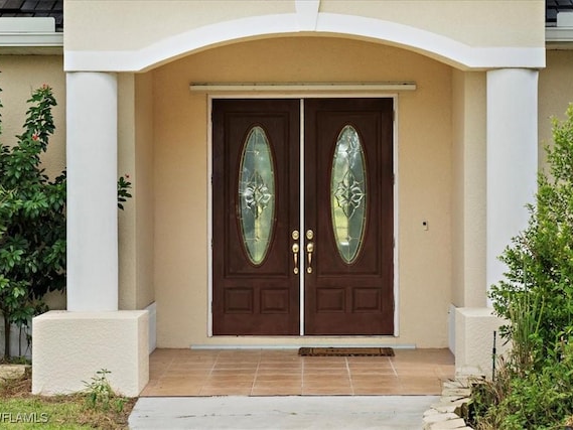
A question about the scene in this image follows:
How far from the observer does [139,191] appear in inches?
356

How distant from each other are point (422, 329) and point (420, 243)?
2.97 ft

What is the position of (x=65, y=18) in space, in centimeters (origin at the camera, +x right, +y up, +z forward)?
(-191, 170, 814)

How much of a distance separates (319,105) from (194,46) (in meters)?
2.15

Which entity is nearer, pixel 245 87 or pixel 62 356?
pixel 62 356

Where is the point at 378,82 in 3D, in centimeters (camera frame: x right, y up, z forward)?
(96, 139, 976)

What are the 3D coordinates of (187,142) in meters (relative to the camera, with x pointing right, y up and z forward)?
(-1.04, 0.76, 9.85)

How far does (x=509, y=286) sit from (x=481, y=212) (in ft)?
6.76

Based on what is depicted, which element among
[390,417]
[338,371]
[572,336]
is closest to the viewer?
[572,336]

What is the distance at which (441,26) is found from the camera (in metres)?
8.04

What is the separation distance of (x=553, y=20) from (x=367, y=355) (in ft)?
12.2

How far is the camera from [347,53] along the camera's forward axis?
9.76 metres

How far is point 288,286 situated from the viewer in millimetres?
9915

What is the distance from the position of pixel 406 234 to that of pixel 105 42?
369 centimetres

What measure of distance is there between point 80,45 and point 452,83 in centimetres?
380

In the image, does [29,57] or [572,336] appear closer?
[572,336]

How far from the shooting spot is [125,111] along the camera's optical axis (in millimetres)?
8579

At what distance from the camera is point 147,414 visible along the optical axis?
7303mm

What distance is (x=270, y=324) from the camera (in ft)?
32.5

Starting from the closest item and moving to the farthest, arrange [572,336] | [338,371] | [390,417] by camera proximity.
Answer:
[572,336] → [390,417] → [338,371]

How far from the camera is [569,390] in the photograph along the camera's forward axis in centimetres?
566

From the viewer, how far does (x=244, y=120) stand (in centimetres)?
991

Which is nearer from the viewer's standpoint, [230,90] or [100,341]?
[100,341]
